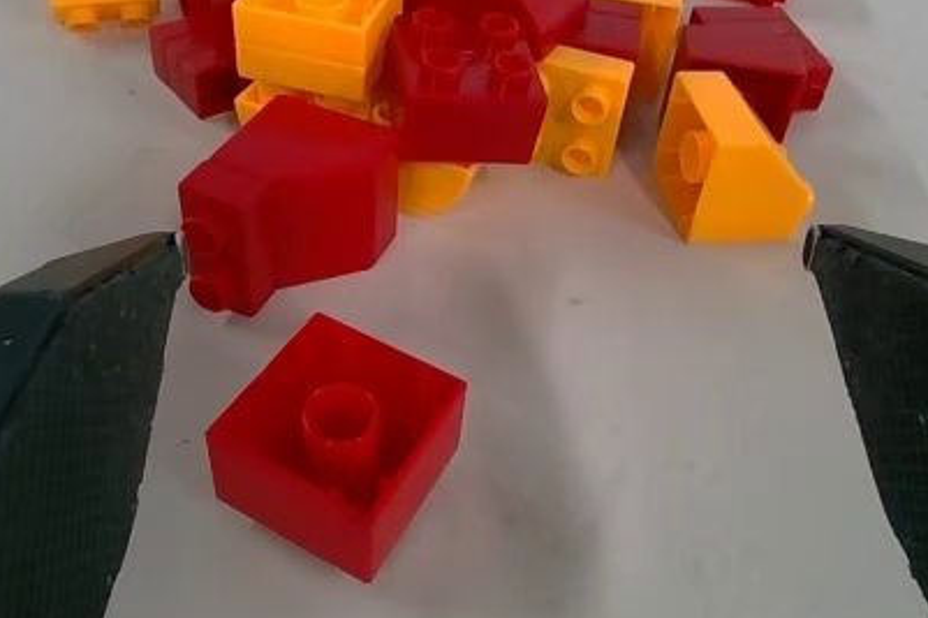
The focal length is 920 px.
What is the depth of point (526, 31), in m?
0.21
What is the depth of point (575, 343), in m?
0.20
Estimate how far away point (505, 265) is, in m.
0.21
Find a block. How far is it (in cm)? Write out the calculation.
Position in the image: (329, 450)
Edges: (276, 531), (389, 345)
Apparent size = √((389 − 276)² + (531 − 345)²) = 218 px
True size ≈ 3.5 cm
Depth = focal length × true size / apparent size = 920 × 3.5 / 218 = 14.8 cm
